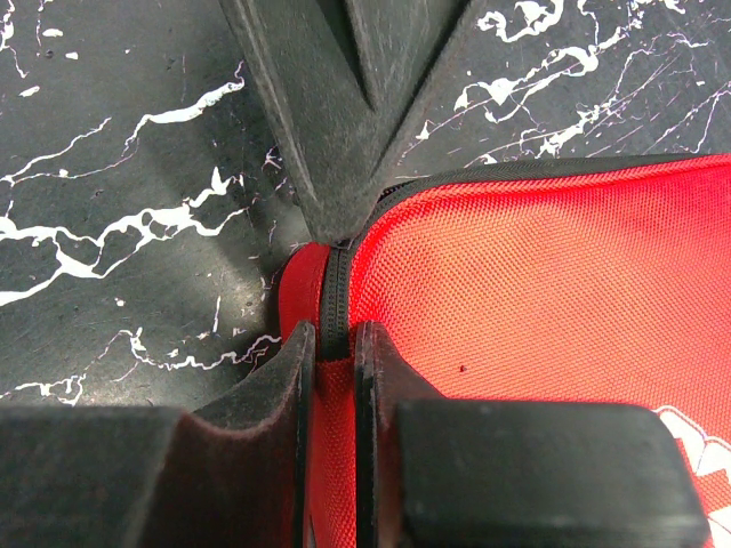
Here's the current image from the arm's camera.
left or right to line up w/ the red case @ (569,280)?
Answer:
Right
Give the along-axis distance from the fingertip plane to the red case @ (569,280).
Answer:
2.2 centimetres
